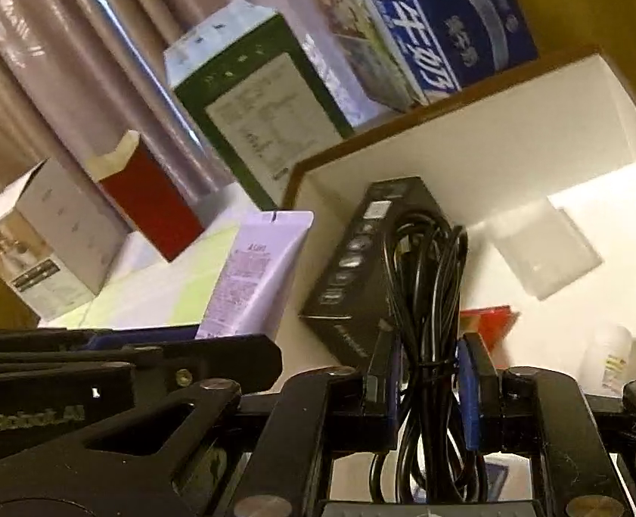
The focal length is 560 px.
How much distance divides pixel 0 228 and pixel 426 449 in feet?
2.488

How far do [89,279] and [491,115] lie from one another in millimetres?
622

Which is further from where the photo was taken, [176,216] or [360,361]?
[176,216]

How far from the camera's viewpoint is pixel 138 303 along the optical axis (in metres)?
0.695

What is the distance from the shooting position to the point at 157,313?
648mm

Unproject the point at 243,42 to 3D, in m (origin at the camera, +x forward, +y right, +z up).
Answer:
(0.487, -0.073, 0.193)

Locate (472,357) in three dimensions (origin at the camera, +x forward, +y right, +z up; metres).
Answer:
(0.111, 0.031, -0.020)

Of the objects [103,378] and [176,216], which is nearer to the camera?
[103,378]

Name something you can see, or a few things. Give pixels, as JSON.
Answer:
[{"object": "bundled black cable", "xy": [430, 293]}]

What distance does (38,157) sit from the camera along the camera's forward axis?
5.439 ft

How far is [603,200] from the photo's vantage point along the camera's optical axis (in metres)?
0.379

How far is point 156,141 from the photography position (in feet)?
5.338

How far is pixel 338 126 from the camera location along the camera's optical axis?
55.3 cm

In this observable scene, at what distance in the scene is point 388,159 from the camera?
413 millimetres

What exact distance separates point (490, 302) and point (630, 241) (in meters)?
0.107

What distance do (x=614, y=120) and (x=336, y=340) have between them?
0.820ft

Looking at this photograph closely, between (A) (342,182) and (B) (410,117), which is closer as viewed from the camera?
(B) (410,117)

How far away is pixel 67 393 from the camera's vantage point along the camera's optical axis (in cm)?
12.0
